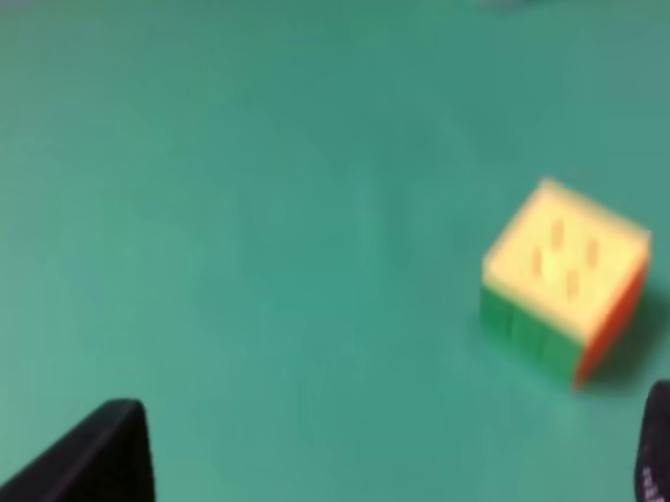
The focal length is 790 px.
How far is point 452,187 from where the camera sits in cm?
40.8

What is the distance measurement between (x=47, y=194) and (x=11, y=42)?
0.413 feet

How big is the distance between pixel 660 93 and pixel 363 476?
0.250 metres

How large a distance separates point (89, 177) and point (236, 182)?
8.5 cm

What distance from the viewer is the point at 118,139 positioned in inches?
18.08

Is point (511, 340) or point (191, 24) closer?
point (511, 340)

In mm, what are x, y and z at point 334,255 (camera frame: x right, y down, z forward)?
(0, 2, 400)

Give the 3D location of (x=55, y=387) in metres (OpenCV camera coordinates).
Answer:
(-0.134, 0.065, 0.388)

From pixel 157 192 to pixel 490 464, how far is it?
22.7 cm

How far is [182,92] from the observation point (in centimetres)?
46.8

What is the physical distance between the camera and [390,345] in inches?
14.58

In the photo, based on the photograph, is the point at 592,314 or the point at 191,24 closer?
the point at 592,314

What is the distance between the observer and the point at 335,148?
0.432 m

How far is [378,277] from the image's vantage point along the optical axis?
0.390 metres

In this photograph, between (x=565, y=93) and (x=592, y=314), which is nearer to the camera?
(x=592, y=314)

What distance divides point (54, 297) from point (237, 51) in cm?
17.7

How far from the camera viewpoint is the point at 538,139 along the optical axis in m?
0.413

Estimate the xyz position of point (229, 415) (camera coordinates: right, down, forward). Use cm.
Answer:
(-4.8, 7.5, 36.5)

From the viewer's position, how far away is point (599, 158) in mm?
402

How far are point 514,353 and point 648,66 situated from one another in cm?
18.1

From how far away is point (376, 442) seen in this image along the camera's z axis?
346 mm
